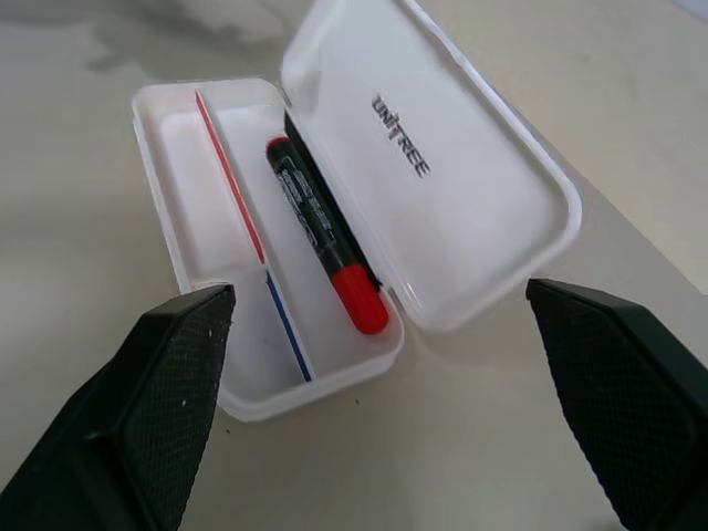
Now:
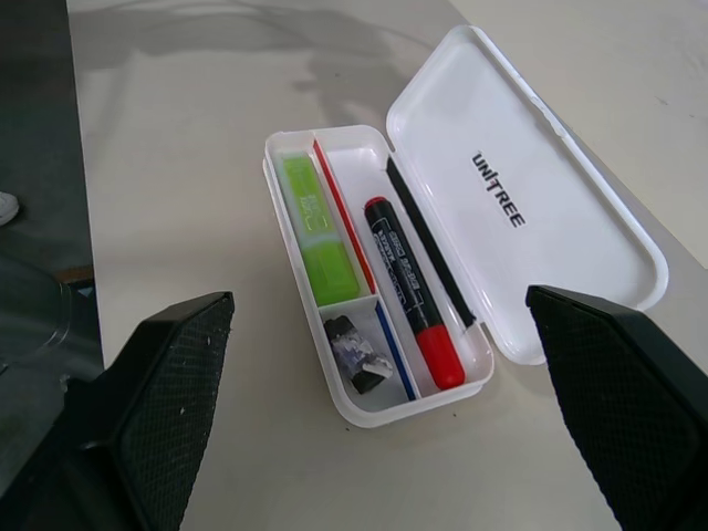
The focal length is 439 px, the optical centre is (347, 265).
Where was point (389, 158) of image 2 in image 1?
[286, 115]
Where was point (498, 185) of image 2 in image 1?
[400, 131]
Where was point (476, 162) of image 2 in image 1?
[376, 107]
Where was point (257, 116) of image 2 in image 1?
[132, 73]
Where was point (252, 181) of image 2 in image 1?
[123, 145]
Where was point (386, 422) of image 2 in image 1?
[275, 410]
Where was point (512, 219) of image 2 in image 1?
[417, 168]
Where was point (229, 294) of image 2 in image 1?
on the gripper
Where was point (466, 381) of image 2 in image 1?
[374, 353]
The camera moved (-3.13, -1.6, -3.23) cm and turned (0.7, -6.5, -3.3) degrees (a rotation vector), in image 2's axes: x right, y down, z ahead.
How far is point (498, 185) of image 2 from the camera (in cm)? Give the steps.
In image 1: (400, 131)
Lens distortion: small
Corrected for the turn = (400, 131) rotated by (-0.7, 6.5, 3.3) degrees = (459, 139)
Parallax in y = 139 − 185 = -46 px
Pixels from centre = 139 − 265 = -126 px
Depth = (focal length × move down − pixels from centre × move ahead) / parallax = (439 × (-1.6) − (-126) × (-3.23)) / (-46) = (-702.4 − 406.98) / (-46) = -1109.38 / (-46) = 24.1 cm
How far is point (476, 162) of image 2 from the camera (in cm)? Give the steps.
In image 1: (376, 107)
Lens distortion: small
Corrected for the turn = (376, 107) rotated by (-0.7, 6.5, 3.3) degrees = (435, 114)
Parallax in y = 114 − 162 = -48 px
Pixels from centre = 114 − 265 = -151 px
Depth = (focal length × move down − pixels from centre × move ahead) / parallax = (439 × (-1.6) − (-151) × (-3.23)) / (-48) = (-702.4 − 487.73) / (-48) = -1190.13 / (-48) = 24.8 cm
